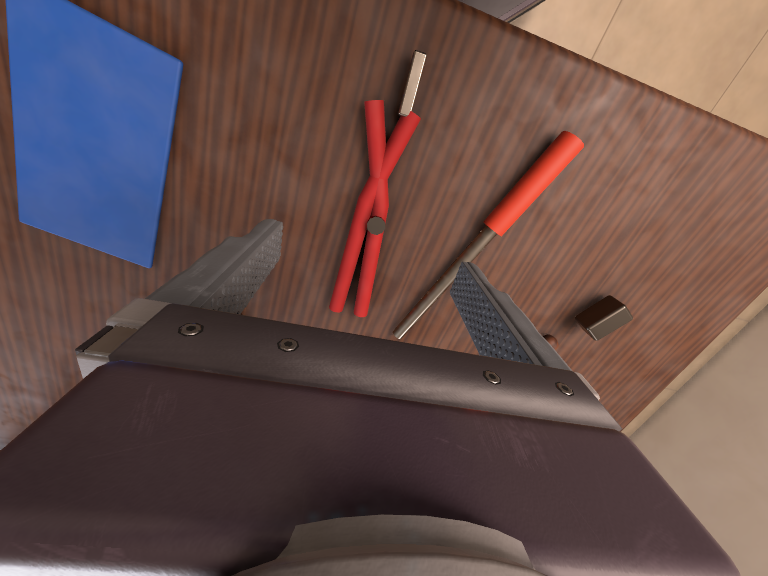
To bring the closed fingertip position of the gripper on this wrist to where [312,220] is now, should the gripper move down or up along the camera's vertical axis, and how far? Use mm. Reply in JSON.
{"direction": "up", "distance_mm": 58}

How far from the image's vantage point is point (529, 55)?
269mm

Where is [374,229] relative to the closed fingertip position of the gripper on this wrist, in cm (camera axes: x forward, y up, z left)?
(13.2, 4.5, 0.3)

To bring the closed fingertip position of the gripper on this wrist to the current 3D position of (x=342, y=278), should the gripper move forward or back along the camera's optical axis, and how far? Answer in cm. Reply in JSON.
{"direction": "forward", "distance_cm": 16.3}

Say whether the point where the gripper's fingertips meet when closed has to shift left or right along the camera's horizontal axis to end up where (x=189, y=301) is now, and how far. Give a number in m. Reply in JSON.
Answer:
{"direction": "left", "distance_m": 0.051}

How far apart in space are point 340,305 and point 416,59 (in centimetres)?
25.8

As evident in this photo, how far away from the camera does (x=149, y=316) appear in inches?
3.04

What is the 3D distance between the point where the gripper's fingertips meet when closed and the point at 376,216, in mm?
140

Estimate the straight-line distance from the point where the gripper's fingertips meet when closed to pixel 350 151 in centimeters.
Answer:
17.0

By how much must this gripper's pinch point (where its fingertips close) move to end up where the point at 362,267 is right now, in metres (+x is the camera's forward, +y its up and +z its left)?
(0.162, 0.006, 0.018)

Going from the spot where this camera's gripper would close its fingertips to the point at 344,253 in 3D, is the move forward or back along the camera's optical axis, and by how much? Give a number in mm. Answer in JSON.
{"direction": "forward", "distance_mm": 153}

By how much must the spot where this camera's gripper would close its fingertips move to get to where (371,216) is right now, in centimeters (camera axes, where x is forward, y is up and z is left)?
(13.3, 5.9, 0.6)

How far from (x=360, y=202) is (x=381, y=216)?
1.04 inches

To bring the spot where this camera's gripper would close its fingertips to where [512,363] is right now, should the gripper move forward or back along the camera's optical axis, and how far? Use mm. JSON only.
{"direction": "back", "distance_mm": 103}

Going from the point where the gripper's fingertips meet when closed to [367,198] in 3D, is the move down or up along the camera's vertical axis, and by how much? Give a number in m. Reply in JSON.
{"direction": "up", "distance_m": 0.075}

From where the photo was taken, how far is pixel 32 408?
0.45 m

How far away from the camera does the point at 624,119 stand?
0.30 meters

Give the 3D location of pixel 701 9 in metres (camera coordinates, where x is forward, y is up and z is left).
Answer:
(0.868, 0.819, -0.933)

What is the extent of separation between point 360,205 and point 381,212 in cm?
2.3

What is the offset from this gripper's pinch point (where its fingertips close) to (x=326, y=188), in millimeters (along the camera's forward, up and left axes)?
(131, 89, 54)
